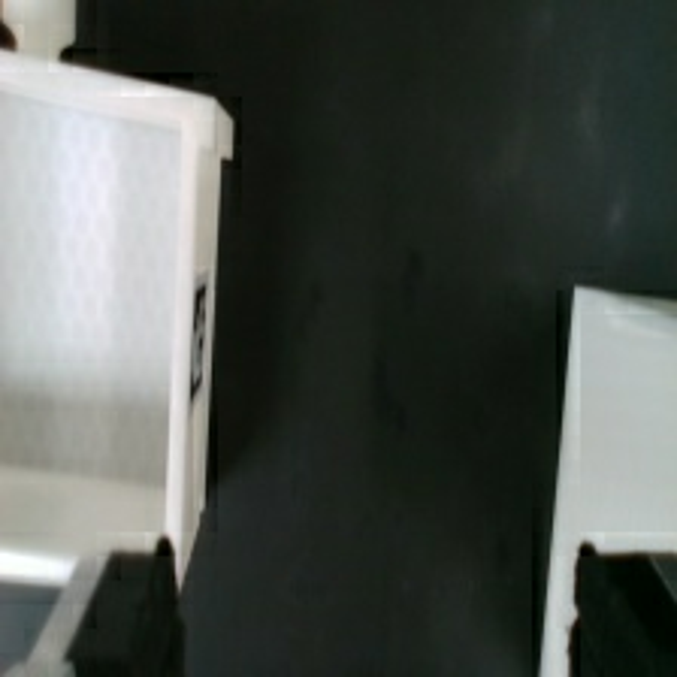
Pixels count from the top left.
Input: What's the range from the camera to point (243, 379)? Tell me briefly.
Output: Close to 18.1 cm.
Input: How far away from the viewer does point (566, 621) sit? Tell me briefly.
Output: Roughly 20.3 cm.
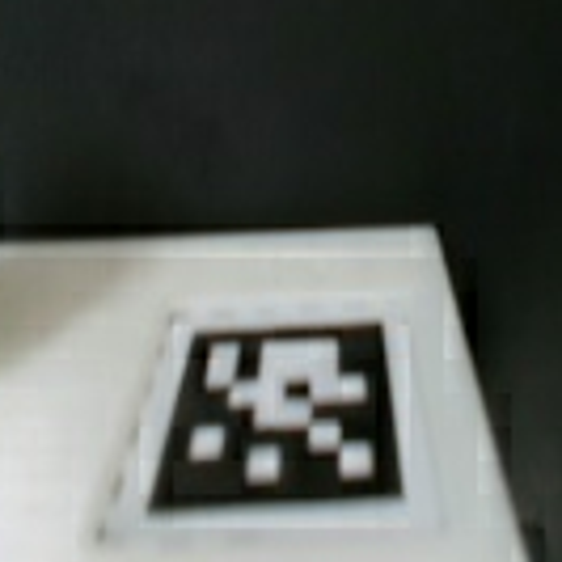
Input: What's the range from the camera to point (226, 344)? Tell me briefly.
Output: Close to 6.9 cm.
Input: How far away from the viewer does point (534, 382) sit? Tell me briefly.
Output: Roughly 9.2 cm.
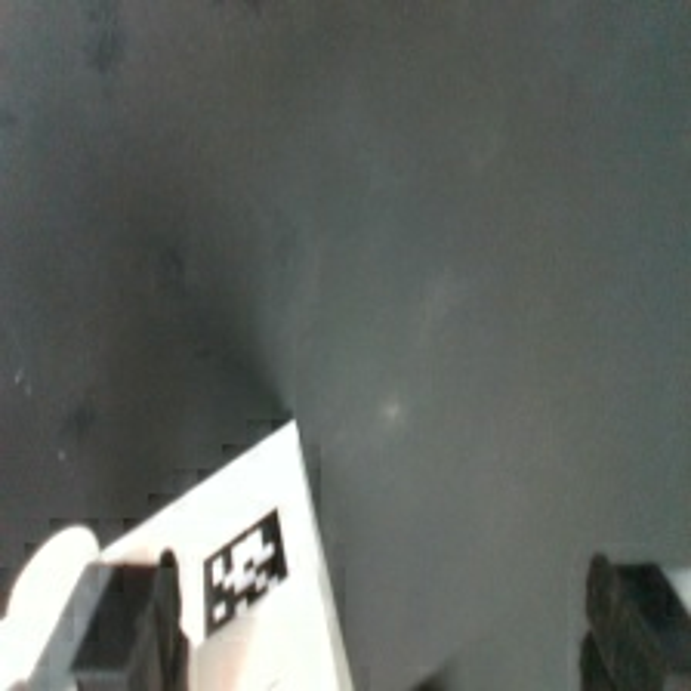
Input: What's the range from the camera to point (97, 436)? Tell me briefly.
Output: Close to 13.2 cm.
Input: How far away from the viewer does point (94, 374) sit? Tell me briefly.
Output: Roughly 12.9 cm.
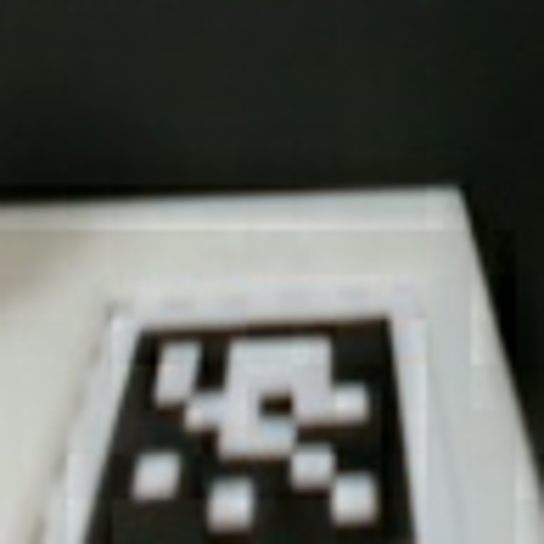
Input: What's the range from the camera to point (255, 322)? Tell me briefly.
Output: Close to 7.1 cm.
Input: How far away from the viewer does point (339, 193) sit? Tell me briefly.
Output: Roughly 8.9 cm.
